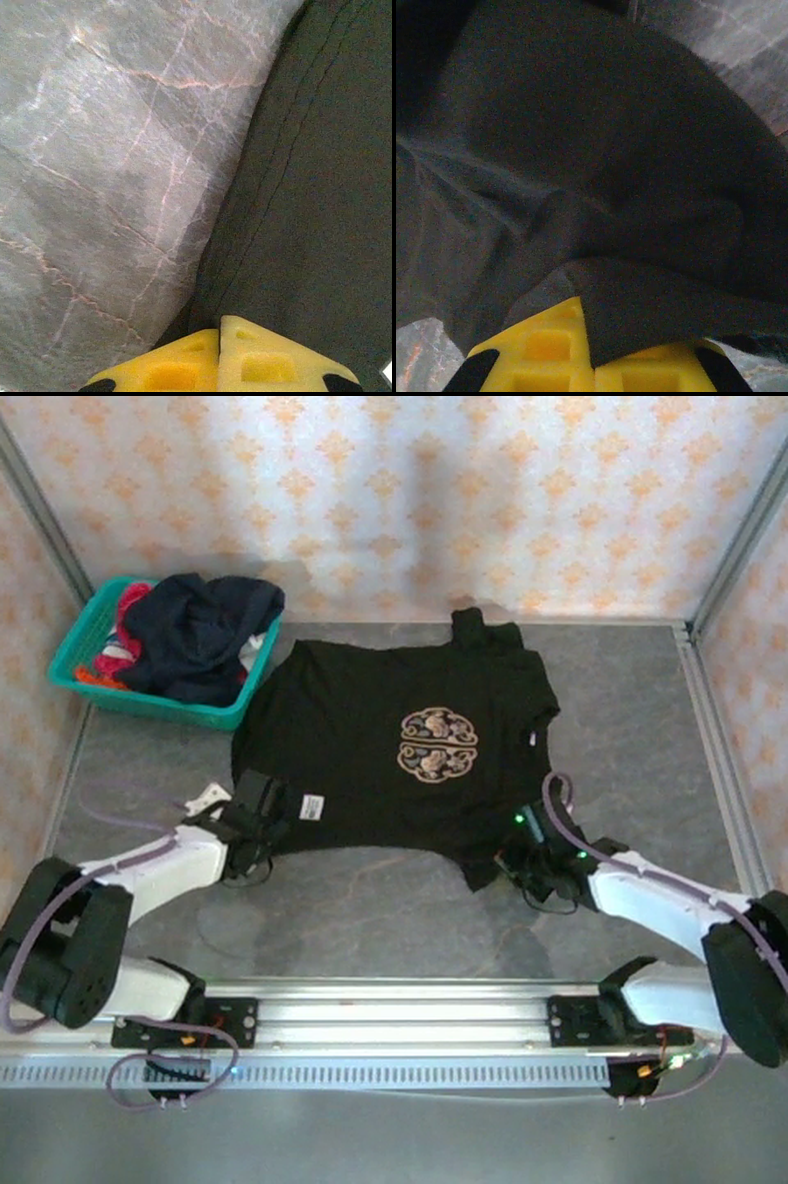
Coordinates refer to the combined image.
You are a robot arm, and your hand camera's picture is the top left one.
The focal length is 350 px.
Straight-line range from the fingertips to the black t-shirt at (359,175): 75 millimetres.
